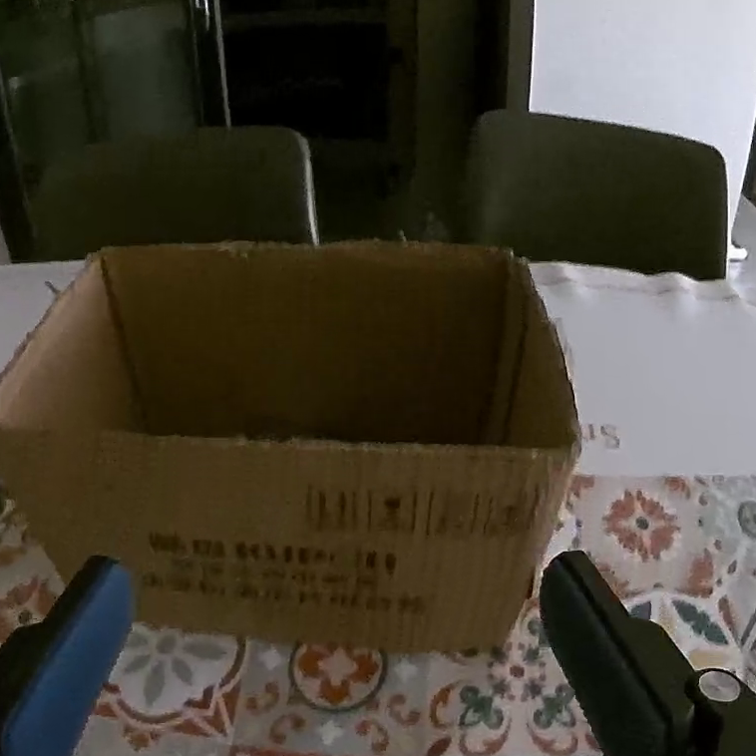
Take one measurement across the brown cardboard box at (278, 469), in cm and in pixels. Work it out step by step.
Actual size ≈ 19.8 cm
Endpoints: (278, 246), (278, 638)
Apparent size = 638 − 246 = 392 px
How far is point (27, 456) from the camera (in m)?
0.218
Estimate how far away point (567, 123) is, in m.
0.697
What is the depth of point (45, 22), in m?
1.265
